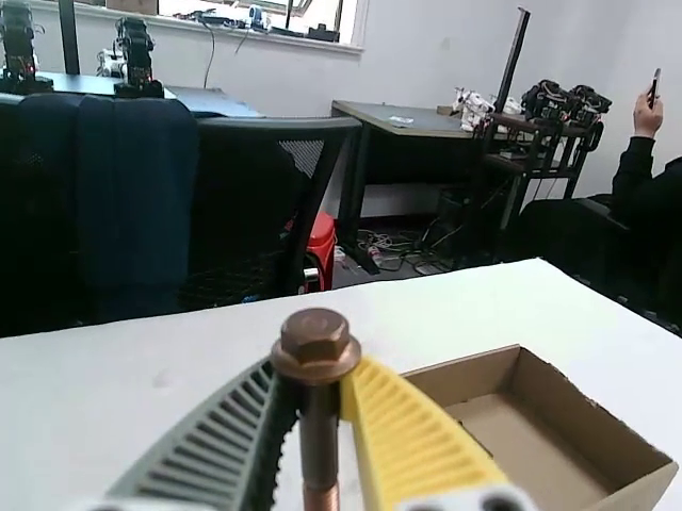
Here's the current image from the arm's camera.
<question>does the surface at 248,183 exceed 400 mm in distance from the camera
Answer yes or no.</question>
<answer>yes</answer>
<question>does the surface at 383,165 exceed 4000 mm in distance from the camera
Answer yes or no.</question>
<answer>no</answer>
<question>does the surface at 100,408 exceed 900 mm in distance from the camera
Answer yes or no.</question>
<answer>no</answer>
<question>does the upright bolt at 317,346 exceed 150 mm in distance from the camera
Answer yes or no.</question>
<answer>no</answer>
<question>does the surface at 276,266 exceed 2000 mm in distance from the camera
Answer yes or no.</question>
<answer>no</answer>
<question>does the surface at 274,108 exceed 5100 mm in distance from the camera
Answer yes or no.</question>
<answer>no</answer>
